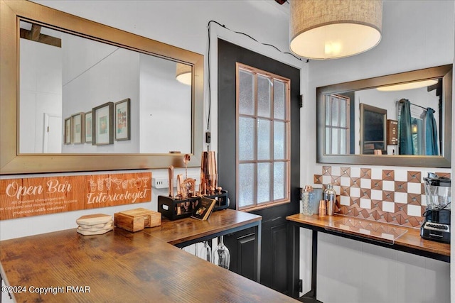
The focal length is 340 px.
Compute the depth of the blender seen at (436, 208) in camera coordinates.
roughly 207 cm

How far is pixel (356, 215) from me, looking through this camera?
roughly 269 cm

Depth estimate for pixel (324, 241), please.
roughly 287 cm

How much distance separates the camera from pixel (40, 6)?
roughly 158 cm

how far is it pixel (324, 241) to the blender seen at (436, 208)
roughly 101 cm

Quick one: depth of pixel (84, 139)?
roughly 169 cm

Next, the distance between pixel (356, 215) and pixel (84, 139).
roughly 208 cm

